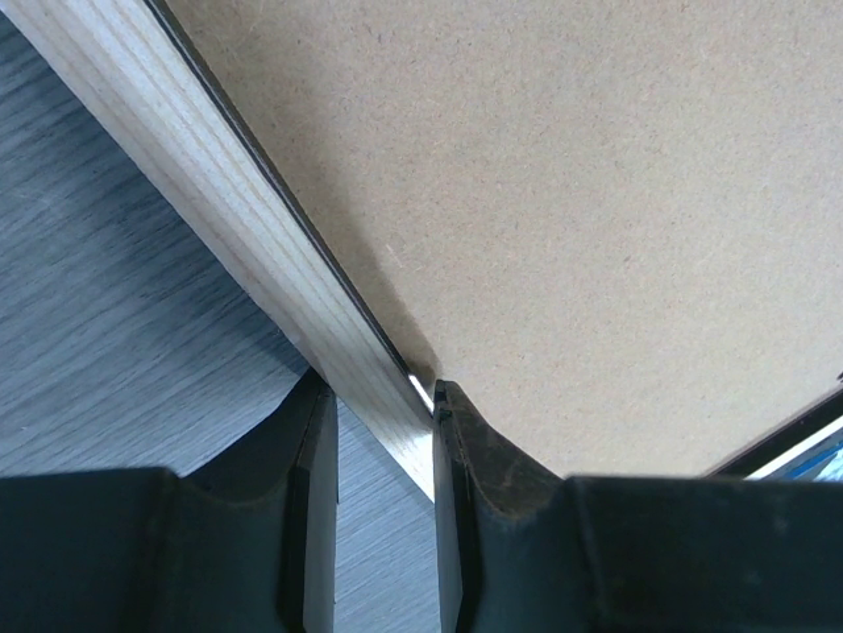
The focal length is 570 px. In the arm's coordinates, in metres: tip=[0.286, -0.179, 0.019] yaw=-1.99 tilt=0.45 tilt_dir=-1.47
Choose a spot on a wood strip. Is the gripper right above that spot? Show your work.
Wood strip: at (102, 40)
Where the gripper would land: (390, 387)
Offset right in the picture ≈ -0.046 m
Offset up in the picture ≈ 0.088 m
Picture right, in the arm's axes = (cos(yaw), sin(yaw)) = (cos(-1.99), sin(-1.99)) = (-0.407, -0.913)
Picture up, in the arm's axes = (-sin(yaw), cos(yaw)) = (0.913, -0.407)
Move = offset right × picture right + offset up × picture up = -0.046 × (-0.407, -0.913) + 0.088 × (0.913, -0.407) = (0.099, 0.006) m
Goal = tip + move = (0.286, -0.179) + (0.099, 0.006) = (0.385, -0.173) m
Length of the move = √(0.099² + 0.006²) = 0.099 m
Lined up (within 0.02 m)? 0.099 ≥ 0.02, so no
